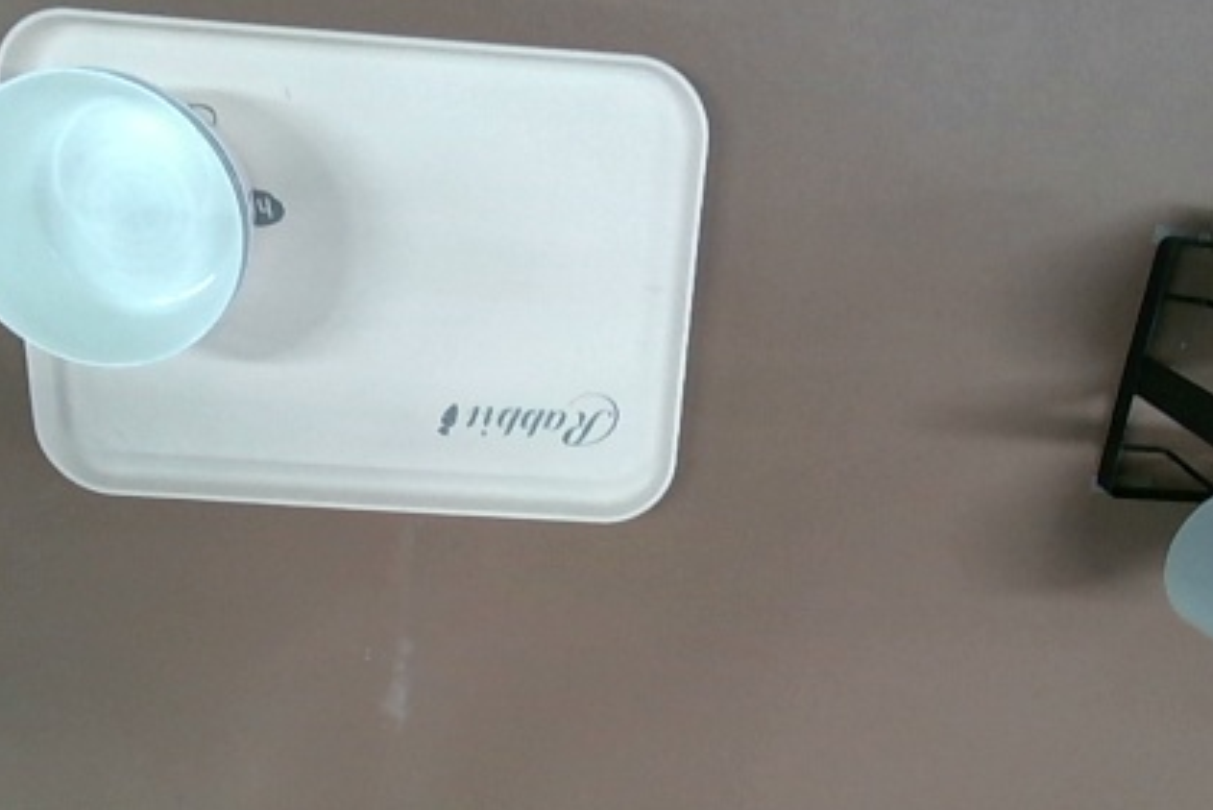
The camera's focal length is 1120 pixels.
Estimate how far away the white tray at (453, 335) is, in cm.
52.7
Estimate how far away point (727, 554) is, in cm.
58.0
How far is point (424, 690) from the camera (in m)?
0.60
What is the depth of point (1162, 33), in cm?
49.4
